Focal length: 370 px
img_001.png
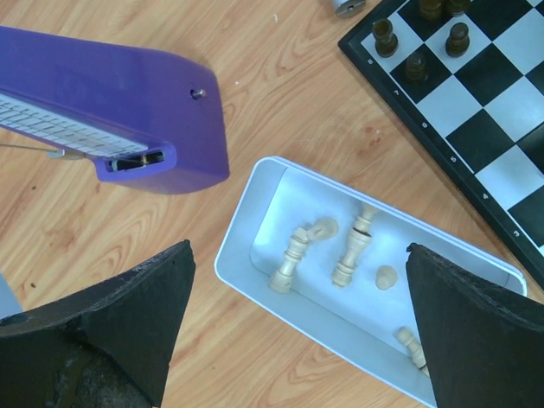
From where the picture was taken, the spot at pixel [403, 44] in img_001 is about 265mm away.
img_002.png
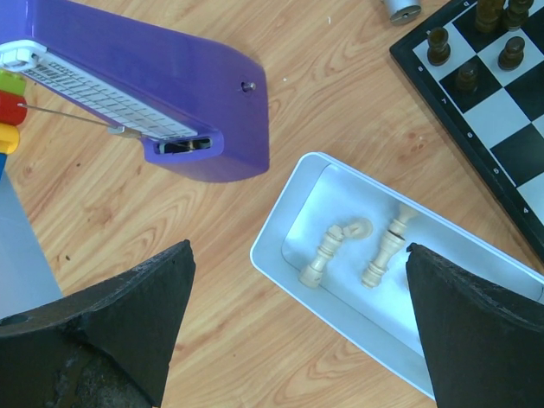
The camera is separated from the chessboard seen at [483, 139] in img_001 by 244mm.
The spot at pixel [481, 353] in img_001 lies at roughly 84mm from the camera.
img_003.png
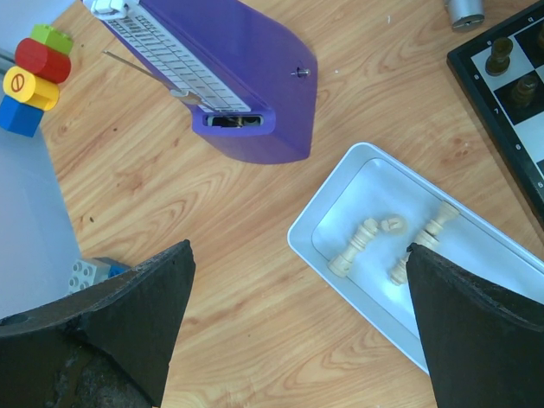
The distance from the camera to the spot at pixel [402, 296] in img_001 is 279mm.
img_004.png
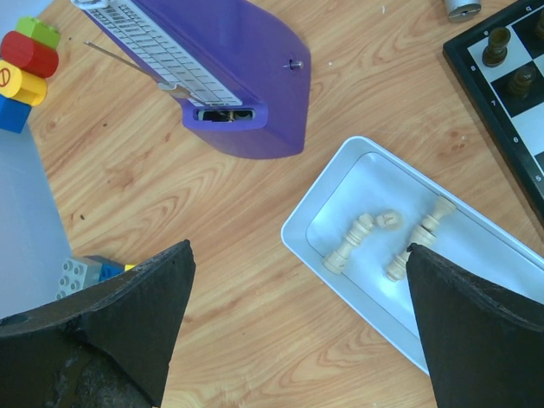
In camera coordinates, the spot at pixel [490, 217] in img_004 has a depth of 271mm.
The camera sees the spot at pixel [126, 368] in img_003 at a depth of 95mm.
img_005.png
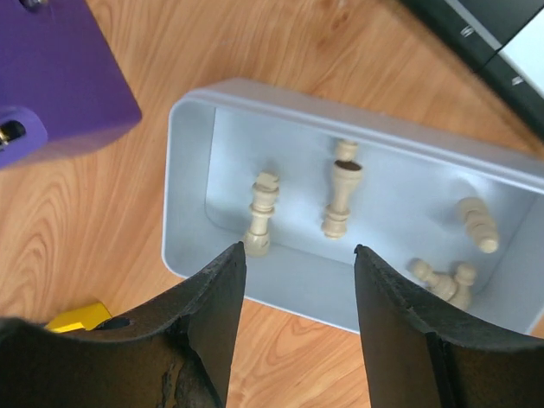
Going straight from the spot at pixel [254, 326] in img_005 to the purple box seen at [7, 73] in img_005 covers 218mm.
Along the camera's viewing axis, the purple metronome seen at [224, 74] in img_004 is 251mm out.
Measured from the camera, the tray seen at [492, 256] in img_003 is 270mm away.
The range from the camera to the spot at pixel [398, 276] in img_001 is 281mm.
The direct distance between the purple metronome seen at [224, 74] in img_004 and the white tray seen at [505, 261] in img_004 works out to 240mm.
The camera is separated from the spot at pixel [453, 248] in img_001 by 261mm.
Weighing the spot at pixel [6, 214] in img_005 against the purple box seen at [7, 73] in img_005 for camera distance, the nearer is the purple box seen at [7, 73] in img_005.
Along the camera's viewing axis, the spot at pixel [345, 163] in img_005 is 207mm out.
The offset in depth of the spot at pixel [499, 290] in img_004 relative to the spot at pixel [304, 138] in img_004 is -248mm.
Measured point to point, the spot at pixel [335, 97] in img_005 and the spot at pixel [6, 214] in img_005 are 269mm apart.
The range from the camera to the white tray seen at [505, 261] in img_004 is 261mm.
